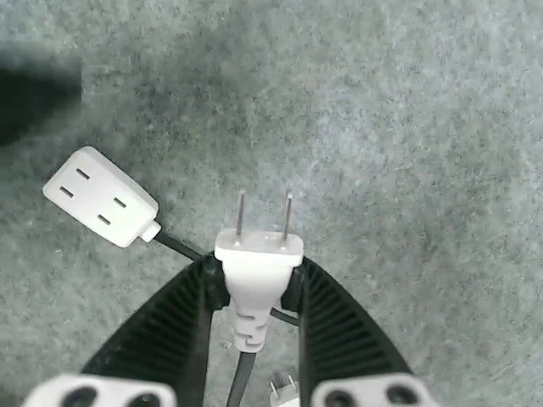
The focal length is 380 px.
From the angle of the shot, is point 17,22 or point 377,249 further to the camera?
point 377,249

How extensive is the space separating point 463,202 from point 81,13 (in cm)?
24.8

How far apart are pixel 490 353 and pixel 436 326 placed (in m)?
0.05

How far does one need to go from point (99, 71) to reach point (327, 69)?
124 mm

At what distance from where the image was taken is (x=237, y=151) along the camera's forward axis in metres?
0.22

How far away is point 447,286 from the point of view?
262 millimetres

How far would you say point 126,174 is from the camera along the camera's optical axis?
218 millimetres

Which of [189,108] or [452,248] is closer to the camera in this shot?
[189,108]

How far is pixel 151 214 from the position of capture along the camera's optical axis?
206 mm

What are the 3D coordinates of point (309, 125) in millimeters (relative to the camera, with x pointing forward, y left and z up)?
(226, -25, 44)

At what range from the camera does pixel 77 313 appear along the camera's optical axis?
9.14 inches

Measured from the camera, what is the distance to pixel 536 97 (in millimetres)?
241

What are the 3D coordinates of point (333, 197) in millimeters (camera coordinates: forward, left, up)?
(237, -41, 1)

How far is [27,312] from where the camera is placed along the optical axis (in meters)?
0.23

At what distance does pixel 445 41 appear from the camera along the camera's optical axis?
225 millimetres

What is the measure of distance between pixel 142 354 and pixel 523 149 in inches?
10.21

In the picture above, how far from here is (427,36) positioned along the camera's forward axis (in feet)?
0.73

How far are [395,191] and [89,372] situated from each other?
205 millimetres

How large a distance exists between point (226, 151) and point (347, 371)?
159 millimetres

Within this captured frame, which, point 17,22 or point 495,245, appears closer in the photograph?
point 17,22

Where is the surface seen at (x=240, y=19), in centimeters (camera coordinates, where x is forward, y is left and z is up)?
(20.8, 1.4, 9.7)
